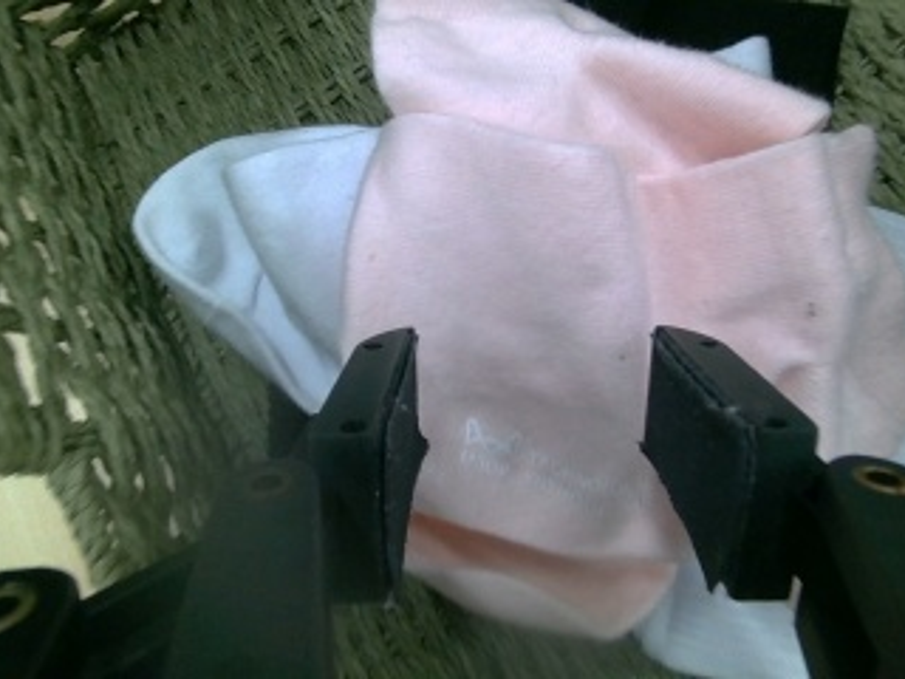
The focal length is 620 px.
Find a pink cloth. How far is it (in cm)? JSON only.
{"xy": [612, 193], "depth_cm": 11.2}
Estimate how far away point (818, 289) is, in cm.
11.3
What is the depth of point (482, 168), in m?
0.113
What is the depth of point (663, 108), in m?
0.119
